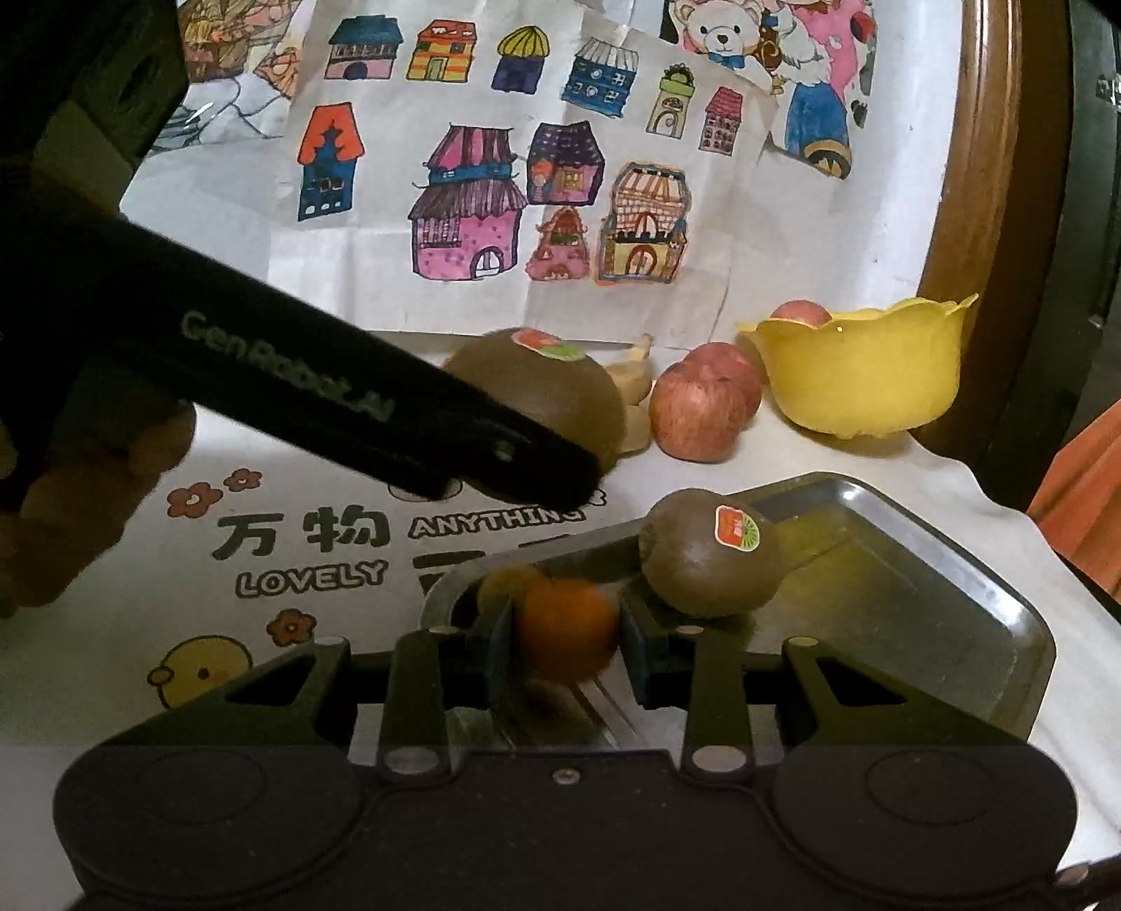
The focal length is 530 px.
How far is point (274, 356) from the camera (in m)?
0.06
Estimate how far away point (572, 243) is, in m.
0.36
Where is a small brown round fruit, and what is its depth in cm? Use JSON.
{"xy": [710, 555], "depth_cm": 19.7}
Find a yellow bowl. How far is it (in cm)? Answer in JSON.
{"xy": [869, 371], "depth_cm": 32.7}
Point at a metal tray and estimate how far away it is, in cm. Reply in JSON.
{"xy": [881, 586], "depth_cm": 25.3}
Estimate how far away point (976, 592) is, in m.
0.25
